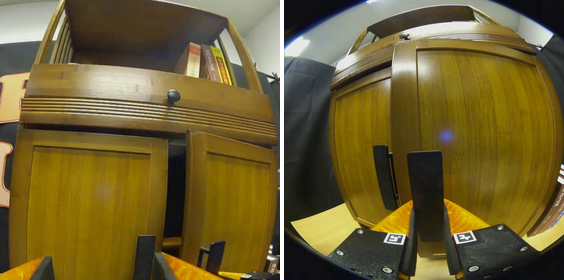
### How far off is point (247,180) from whoever took this picture?
Along the camera's viewing axis, point (247,180) is 400 millimetres out.

### Please identify which of point (188,108) and point (44,212) is nearest the camera.
For point (188,108) versus point (44,212), closer to the camera is point (44,212).

### Can you estimate how far point (44,212) is from point (34,206)?
Taking depth into account, point (34,206) and point (44,212) are 21 millimetres apart.

### camera to point (34,206) longer than camera to point (161,72)? Answer yes or no.
No.

### What distance separates point (175,62) from the camera?
Looking through the camera, point (175,62) is about 899 millimetres away.

### What is the distance between the camera and point (211,129)?
The distance from the camera to point (211,129) is 414 millimetres.

